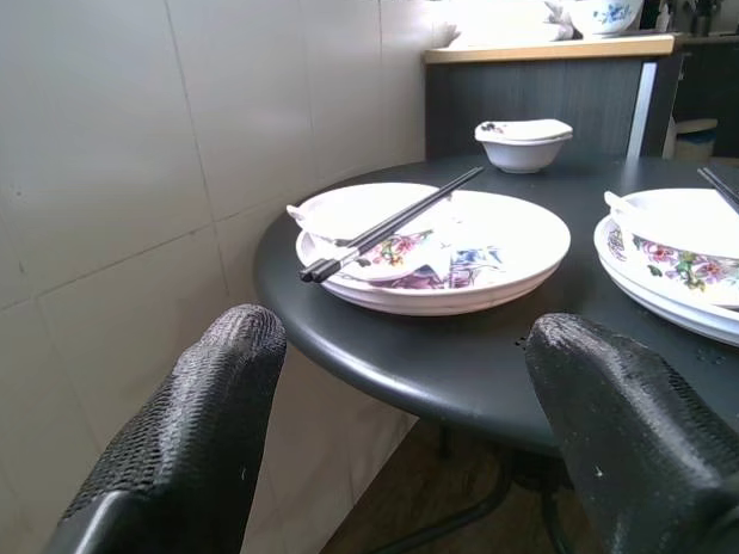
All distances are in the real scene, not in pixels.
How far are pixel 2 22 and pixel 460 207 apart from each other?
0.39 m

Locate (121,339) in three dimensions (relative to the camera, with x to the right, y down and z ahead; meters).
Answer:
(-0.240, 0.061, 0.468)

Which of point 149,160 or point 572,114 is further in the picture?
point 572,114

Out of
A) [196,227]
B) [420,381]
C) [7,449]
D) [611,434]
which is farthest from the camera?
[196,227]

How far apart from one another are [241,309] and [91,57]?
0.41 meters

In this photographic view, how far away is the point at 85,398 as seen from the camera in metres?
0.45

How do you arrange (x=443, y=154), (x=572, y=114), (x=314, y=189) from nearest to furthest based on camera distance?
(x=314, y=189) → (x=572, y=114) → (x=443, y=154)

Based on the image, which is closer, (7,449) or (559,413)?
(559,413)

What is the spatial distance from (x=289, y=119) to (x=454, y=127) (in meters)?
0.40

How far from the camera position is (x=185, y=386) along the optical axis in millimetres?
70

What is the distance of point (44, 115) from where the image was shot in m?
0.38

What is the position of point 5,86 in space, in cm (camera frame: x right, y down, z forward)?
(-26.4, -13.8, 35.3)

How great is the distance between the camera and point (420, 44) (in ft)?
2.84

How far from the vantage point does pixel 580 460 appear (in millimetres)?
82

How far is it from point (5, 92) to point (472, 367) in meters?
0.38

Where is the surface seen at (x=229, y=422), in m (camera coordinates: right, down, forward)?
(-0.020, 0.021, 0.070)

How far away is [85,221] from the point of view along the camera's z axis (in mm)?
417

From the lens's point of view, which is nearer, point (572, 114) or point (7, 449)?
point (7, 449)

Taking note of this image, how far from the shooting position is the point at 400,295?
31.2 cm

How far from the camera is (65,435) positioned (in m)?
0.44

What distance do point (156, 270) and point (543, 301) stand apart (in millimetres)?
367

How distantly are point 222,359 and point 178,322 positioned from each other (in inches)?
18.99

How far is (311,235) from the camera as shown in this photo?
368mm
